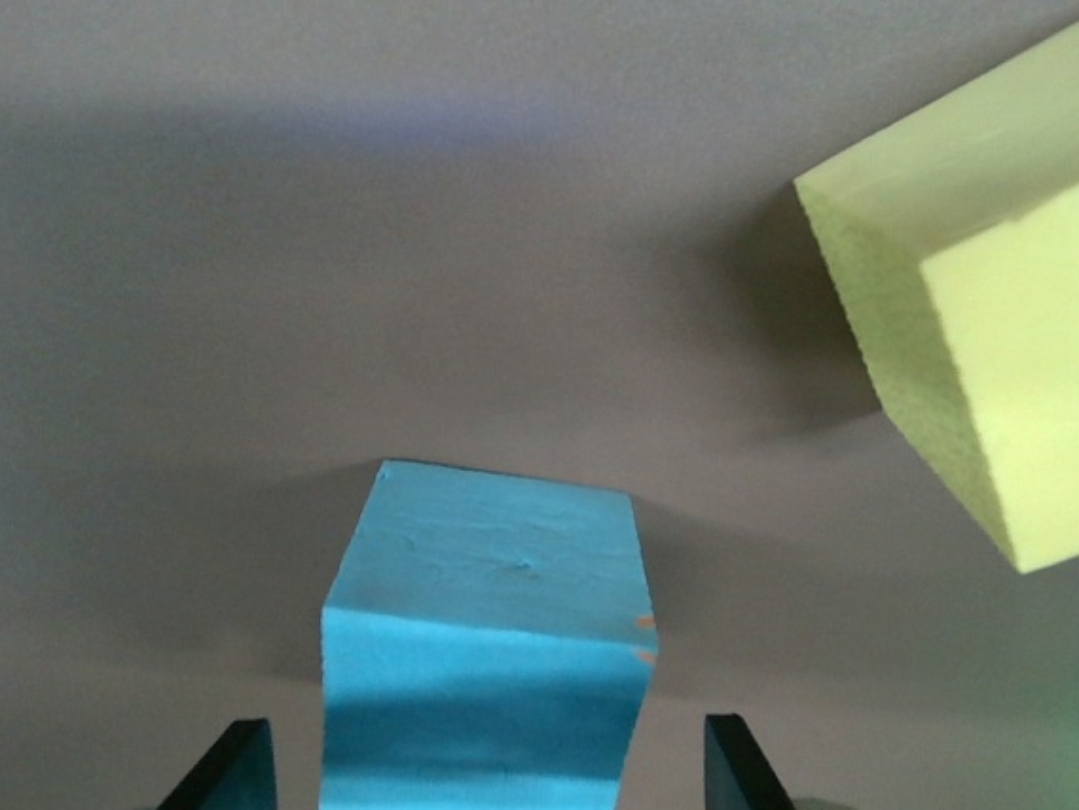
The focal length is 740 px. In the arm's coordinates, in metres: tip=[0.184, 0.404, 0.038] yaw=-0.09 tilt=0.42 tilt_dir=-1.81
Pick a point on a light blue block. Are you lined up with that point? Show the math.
Light blue block: at (482, 655)
Going straight down, the gripper lands at: (490, 725)
Offset right in the picture ≈ 0.002 m
Offset up in the picture ≈ 0.040 m
Picture right, in the arm's axes = (cos(yaw), sin(yaw)) = (cos(-0.09), sin(-0.09)) = (0.996, -0.090)
Picture up, in the arm's axes = (-sin(yaw), cos(yaw)) = (0.090, 0.996)
Move = offset right * picture right + offset up * picture up = 0.002 * (0.996, -0.090) + 0.040 * (0.090, 0.996) = (0.006, 0.040) m
Target = tip + move = (0.184, 0.404) + (0.006, 0.040) = (0.190, 0.444) m
Distance to move = sqrt(0.006^2 + 0.040^2) = 0.040 m
Lined up (within 0.02 m)? 0.040 >= 0.02, so no
